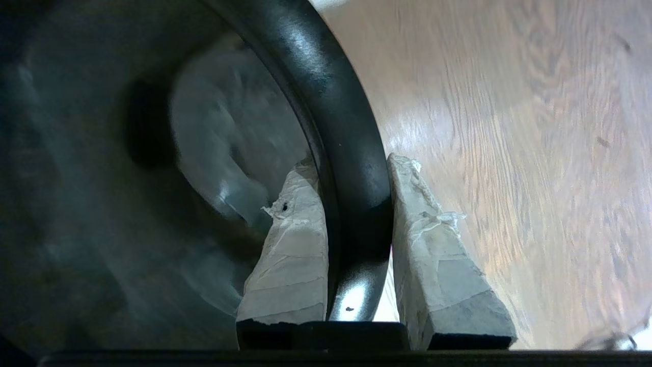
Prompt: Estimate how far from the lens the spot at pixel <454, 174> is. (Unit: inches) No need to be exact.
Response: ~29 in

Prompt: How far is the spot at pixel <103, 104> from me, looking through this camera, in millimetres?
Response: ~231 mm

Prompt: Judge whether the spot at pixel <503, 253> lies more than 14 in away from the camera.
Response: Yes

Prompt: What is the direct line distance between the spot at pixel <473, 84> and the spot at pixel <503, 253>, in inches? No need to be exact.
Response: ~16 in

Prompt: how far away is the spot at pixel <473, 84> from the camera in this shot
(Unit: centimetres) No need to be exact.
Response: ~73 cm

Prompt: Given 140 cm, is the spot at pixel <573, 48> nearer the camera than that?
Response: Yes

